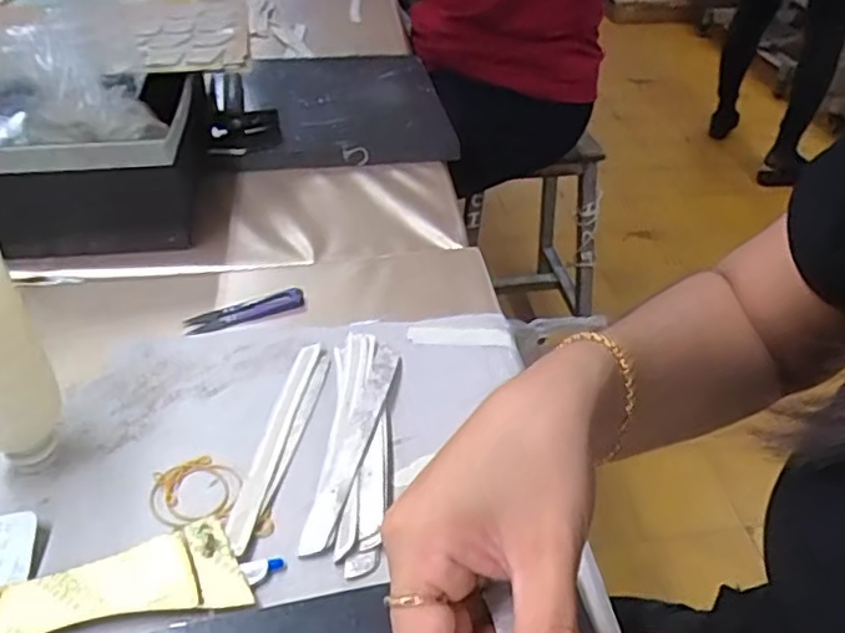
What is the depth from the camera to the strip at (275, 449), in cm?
49.1
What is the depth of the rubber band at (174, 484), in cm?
46.0
